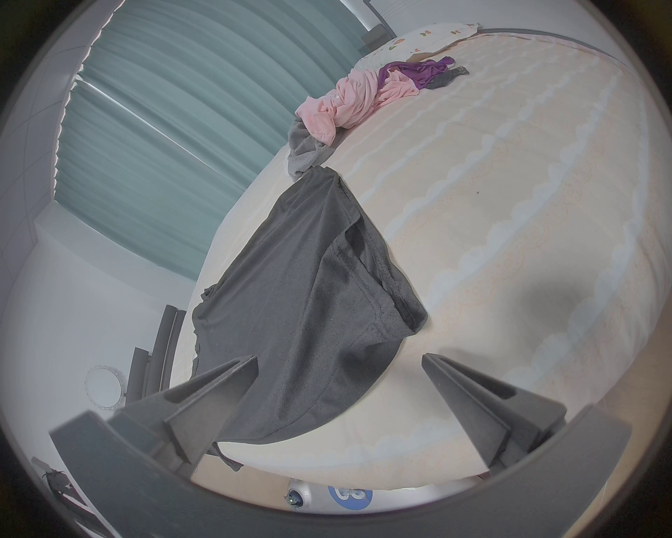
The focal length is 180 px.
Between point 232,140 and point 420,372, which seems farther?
point 232,140

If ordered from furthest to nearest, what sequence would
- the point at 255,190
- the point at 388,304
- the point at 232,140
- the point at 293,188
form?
the point at 232,140
the point at 255,190
the point at 293,188
the point at 388,304

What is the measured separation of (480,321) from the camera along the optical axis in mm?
91

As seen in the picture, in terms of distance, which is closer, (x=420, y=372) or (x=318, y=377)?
(x=420, y=372)

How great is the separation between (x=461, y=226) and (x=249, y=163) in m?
1.74

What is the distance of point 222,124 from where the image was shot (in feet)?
3.45

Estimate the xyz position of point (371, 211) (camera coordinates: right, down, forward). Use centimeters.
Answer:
(4.0, -6.6, 19.8)

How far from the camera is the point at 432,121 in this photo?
7.78 inches

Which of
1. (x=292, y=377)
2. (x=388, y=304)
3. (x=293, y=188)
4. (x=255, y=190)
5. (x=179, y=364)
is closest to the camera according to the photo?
(x=388, y=304)

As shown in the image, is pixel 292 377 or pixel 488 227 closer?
pixel 488 227

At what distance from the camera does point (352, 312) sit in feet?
0.49

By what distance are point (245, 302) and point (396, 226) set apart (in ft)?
0.93

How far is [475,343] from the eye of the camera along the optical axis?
0.285ft

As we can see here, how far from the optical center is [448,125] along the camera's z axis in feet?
0.57

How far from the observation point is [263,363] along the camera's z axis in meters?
0.20

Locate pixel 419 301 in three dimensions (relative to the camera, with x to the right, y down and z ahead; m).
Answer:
(0.059, 0.023, 0.120)

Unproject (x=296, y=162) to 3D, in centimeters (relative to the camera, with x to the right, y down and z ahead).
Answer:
(-9.7, -26.5, 40.4)

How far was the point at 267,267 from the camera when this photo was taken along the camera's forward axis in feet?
0.99

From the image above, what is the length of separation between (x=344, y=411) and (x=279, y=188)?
0.55 metres

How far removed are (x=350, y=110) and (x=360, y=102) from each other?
0.03 meters

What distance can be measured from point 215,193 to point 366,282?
6.223 feet

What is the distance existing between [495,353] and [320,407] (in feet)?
0.44

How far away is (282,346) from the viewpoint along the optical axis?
19.0cm
